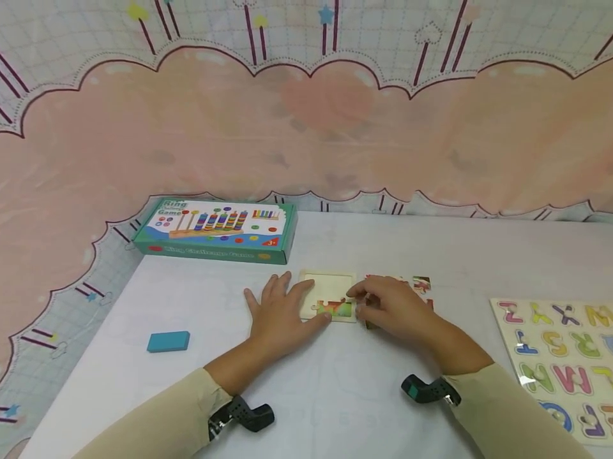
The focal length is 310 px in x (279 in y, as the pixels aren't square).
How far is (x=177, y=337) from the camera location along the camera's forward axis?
1.665 ft

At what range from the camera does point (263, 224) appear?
630 millimetres

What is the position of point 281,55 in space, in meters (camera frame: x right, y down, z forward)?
(-0.035, -0.273, 0.436)

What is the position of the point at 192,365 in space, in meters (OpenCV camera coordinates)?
(-0.174, 0.230, 0.472)

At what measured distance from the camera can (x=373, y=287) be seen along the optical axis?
479mm

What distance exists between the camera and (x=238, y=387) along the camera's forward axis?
1.347 ft

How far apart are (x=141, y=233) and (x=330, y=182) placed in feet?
1.312

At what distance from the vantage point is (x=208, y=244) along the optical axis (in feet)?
1.975

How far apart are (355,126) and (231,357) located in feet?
1.435

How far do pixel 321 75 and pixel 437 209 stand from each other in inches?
15.89

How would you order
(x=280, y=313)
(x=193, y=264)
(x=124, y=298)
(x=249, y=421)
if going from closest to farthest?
(x=249, y=421) → (x=280, y=313) → (x=124, y=298) → (x=193, y=264)

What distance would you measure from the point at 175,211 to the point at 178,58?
333 millimetres

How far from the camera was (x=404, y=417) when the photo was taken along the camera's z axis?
1.371 ft

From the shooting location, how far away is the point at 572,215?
0.633 meters

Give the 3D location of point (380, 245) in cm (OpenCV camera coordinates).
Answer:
(15.4, 3.6, 63.2)

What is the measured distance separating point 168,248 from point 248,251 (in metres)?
0.161

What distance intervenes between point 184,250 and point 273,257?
17.9 cm

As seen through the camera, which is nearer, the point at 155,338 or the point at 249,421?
the point at 249,421

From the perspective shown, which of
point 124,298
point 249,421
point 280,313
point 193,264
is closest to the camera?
point 249,421

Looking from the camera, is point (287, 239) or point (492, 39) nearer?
point (492, 39)

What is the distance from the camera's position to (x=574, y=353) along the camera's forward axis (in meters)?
0.453

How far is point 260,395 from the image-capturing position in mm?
451

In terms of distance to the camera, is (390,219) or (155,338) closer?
(155,338)
